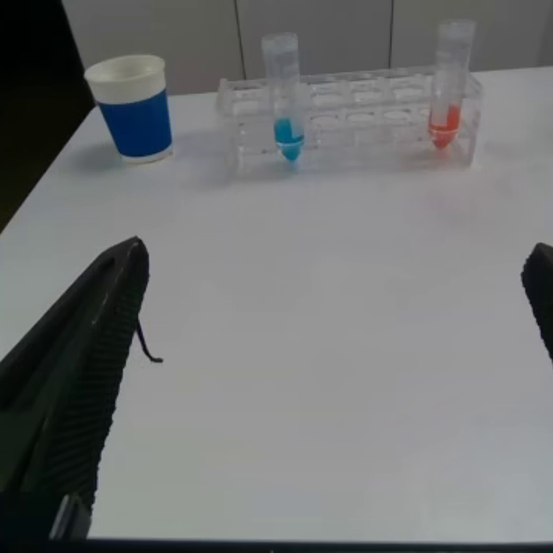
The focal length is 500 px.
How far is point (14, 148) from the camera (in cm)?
240.0
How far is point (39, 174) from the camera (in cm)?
218.8
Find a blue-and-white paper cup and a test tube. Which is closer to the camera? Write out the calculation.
Blue-and-white paper cup: at (111, 77), depth ≈ 50.4 cm
Test tube: at (278, 45), depth ≈ 43.6 cm
Compare the depths: 43.6 < 50.4
Answer: test tube
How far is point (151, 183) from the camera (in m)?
0.49
